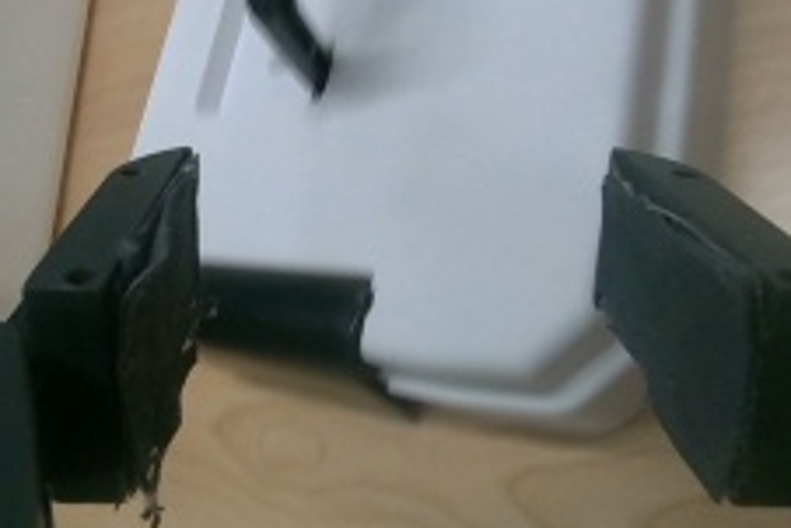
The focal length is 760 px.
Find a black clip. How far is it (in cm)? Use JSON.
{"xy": [285, 309], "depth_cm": 17.6}
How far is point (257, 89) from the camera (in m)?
0.23
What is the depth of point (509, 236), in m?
0.14
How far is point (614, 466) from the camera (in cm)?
14.6
